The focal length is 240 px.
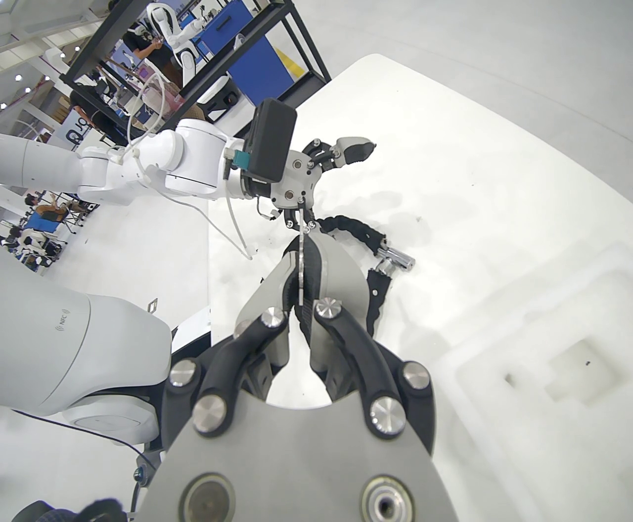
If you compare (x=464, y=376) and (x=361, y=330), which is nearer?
(x=361, y=330)

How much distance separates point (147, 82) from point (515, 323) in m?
1.43

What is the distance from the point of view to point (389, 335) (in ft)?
0.90

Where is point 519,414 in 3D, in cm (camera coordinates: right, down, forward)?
(16.1, 12.4, 15.9)

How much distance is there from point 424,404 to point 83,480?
8.765ft

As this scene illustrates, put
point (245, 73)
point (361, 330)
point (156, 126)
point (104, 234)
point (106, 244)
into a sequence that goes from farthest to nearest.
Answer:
1. point (104, 234)
2. point (106, 244)
3. point (245, 73)
4. point (156, 126)
5. point (361, 330)

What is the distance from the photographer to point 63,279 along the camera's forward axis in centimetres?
382.2

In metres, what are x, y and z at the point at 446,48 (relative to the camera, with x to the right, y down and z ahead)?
(0.879, -1.278, 1.358)

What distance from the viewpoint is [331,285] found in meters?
0.10

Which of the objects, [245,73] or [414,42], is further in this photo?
[245,73]

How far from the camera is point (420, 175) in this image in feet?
1.14

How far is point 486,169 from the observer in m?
0.29

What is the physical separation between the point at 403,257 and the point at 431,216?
0.244 feet

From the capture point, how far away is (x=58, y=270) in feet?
13.96

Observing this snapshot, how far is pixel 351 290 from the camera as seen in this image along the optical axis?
0.341ft

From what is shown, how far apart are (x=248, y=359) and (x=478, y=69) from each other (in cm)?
175.1

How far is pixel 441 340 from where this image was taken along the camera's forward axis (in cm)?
24.2

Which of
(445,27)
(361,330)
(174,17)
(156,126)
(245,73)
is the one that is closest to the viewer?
(361,330)

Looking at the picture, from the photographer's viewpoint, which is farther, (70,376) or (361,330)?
(70,376)

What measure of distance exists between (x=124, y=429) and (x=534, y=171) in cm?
88.3

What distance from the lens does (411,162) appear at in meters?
0.37

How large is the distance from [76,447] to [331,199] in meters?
2.79

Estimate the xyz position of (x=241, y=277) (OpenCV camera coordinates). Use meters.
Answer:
(-0.133, 0.053, 0.468)
